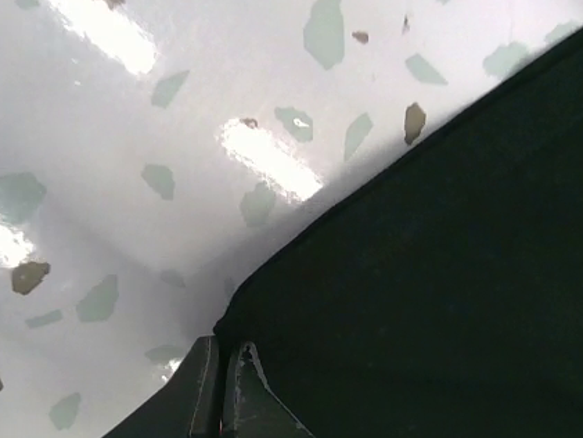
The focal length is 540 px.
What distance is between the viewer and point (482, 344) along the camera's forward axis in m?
0.189

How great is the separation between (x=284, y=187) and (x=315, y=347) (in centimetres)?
5.3

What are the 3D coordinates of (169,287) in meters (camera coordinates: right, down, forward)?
(-0.038, 0.021, 0.163)

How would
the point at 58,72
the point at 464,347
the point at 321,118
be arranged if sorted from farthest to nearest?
1. the point at 464,347
2. the point at 321,118
3. the point at 58,72

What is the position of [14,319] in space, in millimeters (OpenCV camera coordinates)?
(-82, 30, 153)

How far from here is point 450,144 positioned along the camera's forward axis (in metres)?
0.177

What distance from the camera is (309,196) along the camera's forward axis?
0.170m

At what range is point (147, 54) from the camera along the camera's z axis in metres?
0.152

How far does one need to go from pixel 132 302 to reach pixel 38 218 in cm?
3.7

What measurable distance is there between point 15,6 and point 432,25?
119 mm

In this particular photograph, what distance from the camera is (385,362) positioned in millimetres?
183

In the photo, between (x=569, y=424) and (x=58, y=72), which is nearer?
(x=58, y=72)

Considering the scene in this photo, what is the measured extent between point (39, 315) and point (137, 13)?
0.091 meters

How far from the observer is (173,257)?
16.2 cm

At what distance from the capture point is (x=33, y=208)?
15.0 centimetres

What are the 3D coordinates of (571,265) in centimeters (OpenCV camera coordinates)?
(9.7, 1.6, 19.2)

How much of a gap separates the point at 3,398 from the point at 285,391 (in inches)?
3.50

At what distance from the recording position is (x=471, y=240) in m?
0.183

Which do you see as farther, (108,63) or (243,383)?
(108,63)

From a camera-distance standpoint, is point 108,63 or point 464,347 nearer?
point 108,63

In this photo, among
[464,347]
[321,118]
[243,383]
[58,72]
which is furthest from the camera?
[464,347]

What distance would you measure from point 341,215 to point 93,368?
0.091m

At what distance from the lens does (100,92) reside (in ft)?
0.492
